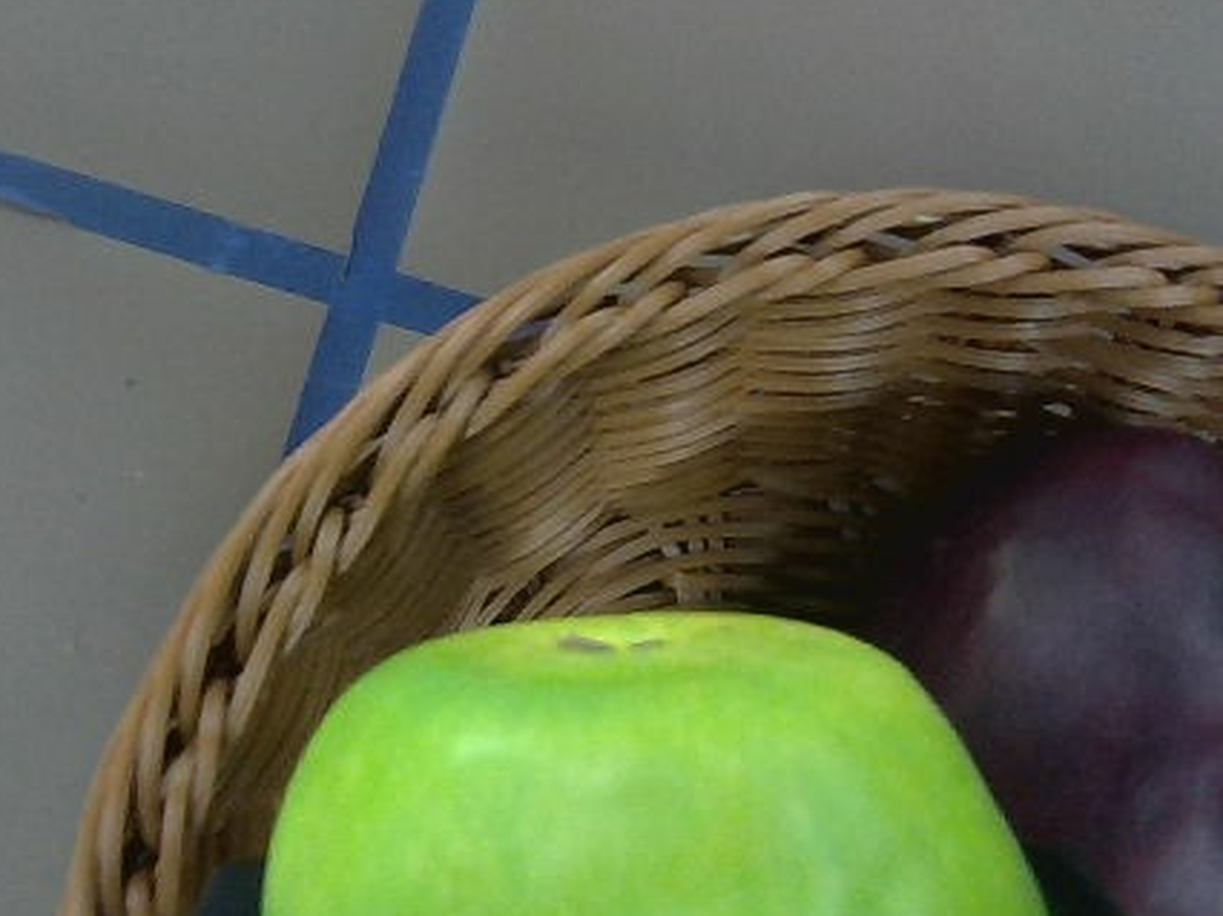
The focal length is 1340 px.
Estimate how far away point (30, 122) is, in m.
0.25
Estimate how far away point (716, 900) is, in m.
0.13
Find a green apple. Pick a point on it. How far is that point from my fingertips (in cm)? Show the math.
Where the fingertips would meet: at (638, 900), depth ≈ 16.0 cm
Green apple: at (653, 857), depth ≈ 13.3 cm
Ahead = object depth - fingertip depth = 13.3 - 16.0 = -2.7 cm
Right of the fingertips ≈ 0.0 cm
Down from the fingertips ≈ -1.4 cm
Distance = √(ahead² + right² + down²) = √((-2.7)² + 0.0² + (-1.4)²) = 3.0 cm
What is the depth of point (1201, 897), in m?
0.18
